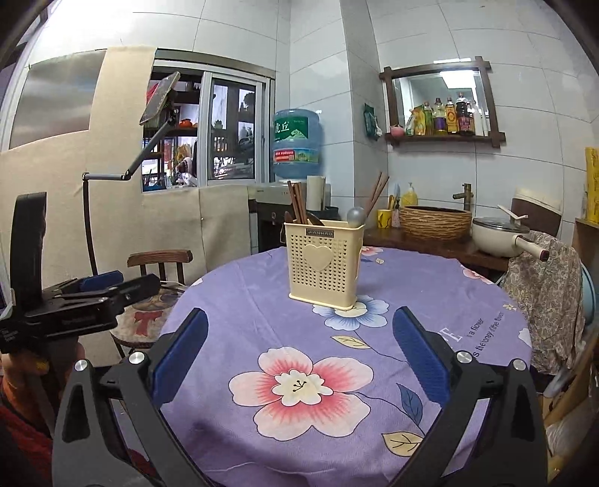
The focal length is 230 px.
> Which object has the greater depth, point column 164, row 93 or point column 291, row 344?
Point column 164, row 93 is the more distant one.
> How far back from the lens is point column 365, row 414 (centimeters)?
17.8 centimeters, roughly.
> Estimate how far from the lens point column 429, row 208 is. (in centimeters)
About 112.1 centimeters from the camera.
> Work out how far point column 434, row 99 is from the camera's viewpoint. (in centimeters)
102.1 centimeters.
